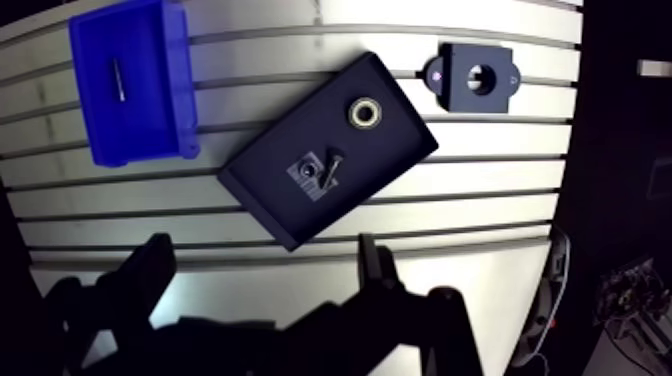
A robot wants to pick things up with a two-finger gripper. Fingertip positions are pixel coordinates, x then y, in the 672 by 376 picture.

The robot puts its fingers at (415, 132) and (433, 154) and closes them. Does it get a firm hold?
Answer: No

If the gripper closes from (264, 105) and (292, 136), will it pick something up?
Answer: Yes

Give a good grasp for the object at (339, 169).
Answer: [[291, 86], [316, 114]]

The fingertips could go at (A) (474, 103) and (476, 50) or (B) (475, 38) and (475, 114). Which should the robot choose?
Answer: B

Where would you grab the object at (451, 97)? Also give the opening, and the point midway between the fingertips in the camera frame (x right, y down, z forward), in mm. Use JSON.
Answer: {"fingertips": [[462, 37], [469, 115]], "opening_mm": 90, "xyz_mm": [148, -134, 389]}

